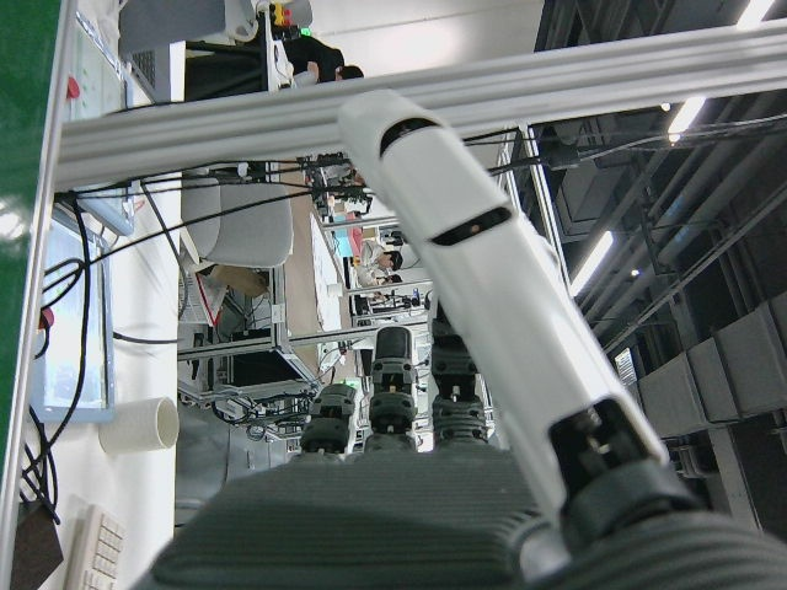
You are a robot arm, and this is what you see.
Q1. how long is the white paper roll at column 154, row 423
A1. I'd guess 12.6 centimetres.

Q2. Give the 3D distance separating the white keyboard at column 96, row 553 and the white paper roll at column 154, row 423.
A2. Around 19.2 centimetres, point to point.

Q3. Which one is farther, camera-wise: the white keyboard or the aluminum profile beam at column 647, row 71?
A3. The white keyboard sits farther back.

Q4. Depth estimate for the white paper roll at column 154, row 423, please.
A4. Estimated at 88.6 centimetres.

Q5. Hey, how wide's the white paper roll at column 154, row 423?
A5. That'd be about 7.7 centimetres.

